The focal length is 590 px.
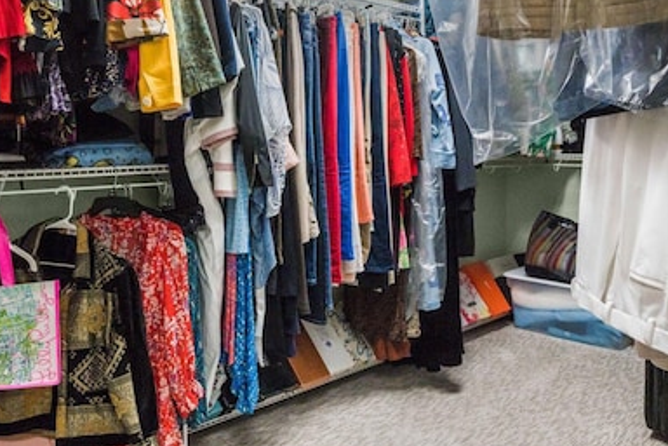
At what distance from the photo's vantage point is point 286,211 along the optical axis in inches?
79.1

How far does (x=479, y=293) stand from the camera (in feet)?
11.6

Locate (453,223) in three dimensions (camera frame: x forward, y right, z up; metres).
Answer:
(2.62, 0.52, 0.00)

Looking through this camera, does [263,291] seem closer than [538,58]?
No

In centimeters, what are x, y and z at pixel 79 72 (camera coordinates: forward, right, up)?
(153, -69, 41)

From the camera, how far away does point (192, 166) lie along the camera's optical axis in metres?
1.84

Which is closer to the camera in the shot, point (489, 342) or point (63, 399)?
point (63, 399)

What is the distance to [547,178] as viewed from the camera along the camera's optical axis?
3.97 metres

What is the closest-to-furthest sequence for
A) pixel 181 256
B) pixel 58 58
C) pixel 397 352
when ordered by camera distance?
pixel 58 58, pixel 181 256, pixel 397 352

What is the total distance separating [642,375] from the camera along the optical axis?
2.80 metres

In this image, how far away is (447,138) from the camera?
8.02ft

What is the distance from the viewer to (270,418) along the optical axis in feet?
7.83

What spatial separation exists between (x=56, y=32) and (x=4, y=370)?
900mm

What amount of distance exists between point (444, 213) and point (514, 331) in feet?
4.26

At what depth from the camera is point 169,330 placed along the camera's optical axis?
181 cm

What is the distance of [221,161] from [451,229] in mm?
1203

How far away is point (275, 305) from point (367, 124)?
2.51ft

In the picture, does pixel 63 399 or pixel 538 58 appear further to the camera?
pixel 63 399

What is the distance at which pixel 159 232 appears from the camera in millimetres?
1805

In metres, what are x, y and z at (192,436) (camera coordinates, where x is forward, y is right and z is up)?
(2.23, -0.53, -0.78)

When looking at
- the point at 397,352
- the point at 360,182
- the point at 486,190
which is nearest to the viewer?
the point at 360,182

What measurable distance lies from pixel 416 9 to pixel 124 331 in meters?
1.92

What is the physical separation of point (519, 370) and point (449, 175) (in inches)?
40.2
